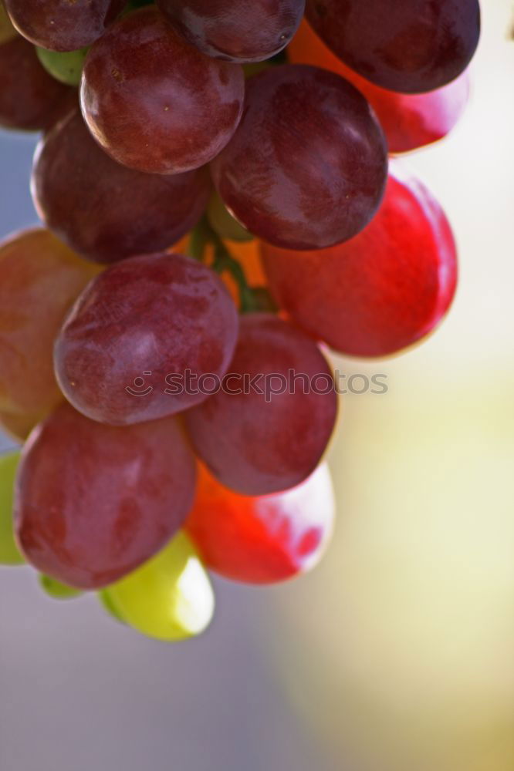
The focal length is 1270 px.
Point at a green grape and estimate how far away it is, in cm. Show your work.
Position in the image: (165, 594)
Endpoints: (117, 615), (206, 574)
Size in the image = √((206 − 117)² + (615 − 574)²) = 98 px
Physical size ≈ 1.2 cm
Distance = focal length × physical size / size in the image = 1270 × 1.2 / 98 = 15.6 cm
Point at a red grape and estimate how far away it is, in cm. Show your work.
Position in the image: (373, 276)
Endpoints: (295, 321), (451, 233)
Size in the image = √((451 − 295)² + (321 − 233)²) = 179 px
Physical size ≈ 2.1 cm
Distance = focal length × physical size / size in the image = 1270 × 2.1 / 179 = 14.9 cm
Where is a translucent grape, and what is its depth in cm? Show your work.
Position in the image: (99, 496)
Endpoints: (21, 545), (186, 443)
Size in the image = √((186 − 21)² + (545 − 443)²) = 194 px
Physical size ≈ 2.2 cm
Distance = focal length × physical size / size in the image = 1270 × 2.2 / 194 = 14.4 cm
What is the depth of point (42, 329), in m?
0.148
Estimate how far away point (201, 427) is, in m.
0.146
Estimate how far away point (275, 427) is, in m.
0.143
